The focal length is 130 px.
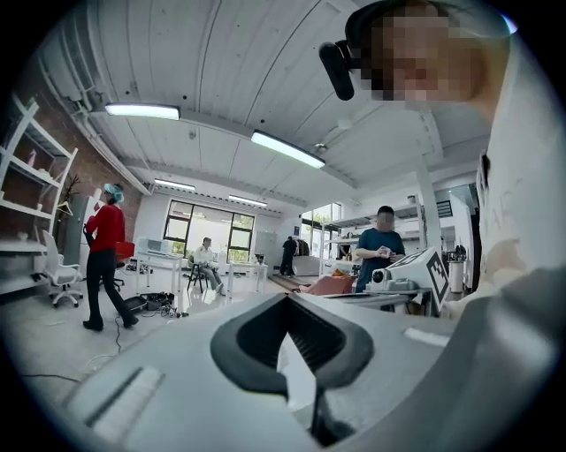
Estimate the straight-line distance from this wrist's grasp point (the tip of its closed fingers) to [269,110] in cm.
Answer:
207.0

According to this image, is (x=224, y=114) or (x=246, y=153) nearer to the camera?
(x=224, y=114)

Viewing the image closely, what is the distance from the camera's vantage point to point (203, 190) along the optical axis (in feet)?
13.630

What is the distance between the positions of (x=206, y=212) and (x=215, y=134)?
3791mm

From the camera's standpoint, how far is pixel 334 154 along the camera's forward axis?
2.115 metres

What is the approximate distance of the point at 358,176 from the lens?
262.1cm

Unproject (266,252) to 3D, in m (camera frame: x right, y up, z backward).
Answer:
(-0.717, -1.026, -5.196)

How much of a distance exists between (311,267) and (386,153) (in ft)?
14.526

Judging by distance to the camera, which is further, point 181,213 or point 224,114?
point 181,213

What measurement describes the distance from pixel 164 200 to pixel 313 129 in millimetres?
5415

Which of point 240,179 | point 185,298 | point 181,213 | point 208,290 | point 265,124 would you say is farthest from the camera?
point 181,213

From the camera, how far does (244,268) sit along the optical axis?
198.81 inches

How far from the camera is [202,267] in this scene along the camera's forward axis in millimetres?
2559

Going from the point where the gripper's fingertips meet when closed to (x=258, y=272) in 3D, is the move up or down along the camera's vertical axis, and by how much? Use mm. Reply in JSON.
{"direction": "down", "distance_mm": 1164}

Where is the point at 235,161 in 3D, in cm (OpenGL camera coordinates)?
(-105.6, 139.5, -260.7)

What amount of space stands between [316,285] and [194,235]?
498.5cm

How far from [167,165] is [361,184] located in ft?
15.764

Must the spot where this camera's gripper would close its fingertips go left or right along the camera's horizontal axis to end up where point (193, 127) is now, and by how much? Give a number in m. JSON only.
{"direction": "left", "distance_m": 1.510}

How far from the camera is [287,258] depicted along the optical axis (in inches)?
200.35

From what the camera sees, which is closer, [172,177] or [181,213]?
[172,177]

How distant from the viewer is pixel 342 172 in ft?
8.562

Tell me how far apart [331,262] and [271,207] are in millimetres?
3417

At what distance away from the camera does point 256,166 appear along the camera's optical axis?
2739mm

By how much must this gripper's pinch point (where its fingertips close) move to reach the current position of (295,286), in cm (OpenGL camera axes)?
(31.8, -171.1, -357.0)

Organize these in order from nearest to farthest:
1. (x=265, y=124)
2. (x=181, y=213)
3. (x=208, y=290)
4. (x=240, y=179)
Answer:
1. (x=265, y=124)
2. (x=208, y=290)
3. (x=240, y=179)
4. (x=181, y=213)

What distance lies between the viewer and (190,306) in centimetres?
174.4

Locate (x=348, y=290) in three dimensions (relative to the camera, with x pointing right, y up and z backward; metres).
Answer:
(0.838, -0.834, -1.541)
